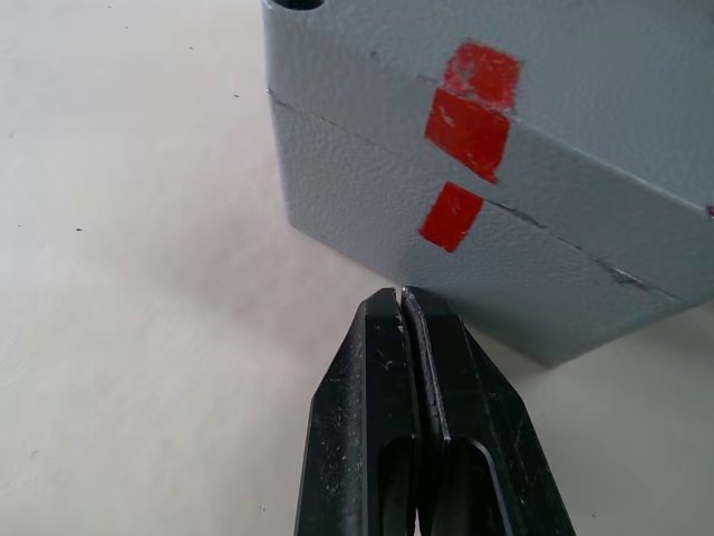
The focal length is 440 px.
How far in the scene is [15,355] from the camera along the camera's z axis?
0.303 feet

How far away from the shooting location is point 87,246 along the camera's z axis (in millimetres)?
104

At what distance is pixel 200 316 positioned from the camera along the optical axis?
9.9 cm

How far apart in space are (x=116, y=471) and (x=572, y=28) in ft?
0.355

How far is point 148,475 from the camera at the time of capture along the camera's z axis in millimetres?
85

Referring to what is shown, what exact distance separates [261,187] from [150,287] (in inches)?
1.45

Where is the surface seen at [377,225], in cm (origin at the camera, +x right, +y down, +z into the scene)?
(0.4, -0.8, 8.4)

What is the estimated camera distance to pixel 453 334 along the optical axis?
72 mm

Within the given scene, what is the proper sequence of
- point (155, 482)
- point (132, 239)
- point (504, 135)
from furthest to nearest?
point (132, 239)
point (155, 482)
point (504, 135)

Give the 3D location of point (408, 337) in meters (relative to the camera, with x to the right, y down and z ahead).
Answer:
(0.009, 0.012, 0.074)

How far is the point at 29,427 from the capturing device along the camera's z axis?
3.44 inches

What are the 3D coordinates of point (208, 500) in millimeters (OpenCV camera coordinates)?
(-29, 45, 83)

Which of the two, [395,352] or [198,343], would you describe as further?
[198,343]

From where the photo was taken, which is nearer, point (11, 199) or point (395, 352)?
point (395, 352)

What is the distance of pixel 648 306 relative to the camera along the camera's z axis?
6.5 cm

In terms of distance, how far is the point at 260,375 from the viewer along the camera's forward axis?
0.308 ft

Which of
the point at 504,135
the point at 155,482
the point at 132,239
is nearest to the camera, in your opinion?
the point at 504,135

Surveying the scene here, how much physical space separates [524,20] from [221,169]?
0.083 m

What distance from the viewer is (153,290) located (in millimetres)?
101

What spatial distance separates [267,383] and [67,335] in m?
0.046

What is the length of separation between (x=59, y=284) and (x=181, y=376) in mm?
37

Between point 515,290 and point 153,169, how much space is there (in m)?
0.095

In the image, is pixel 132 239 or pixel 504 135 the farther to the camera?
pixel 132 239
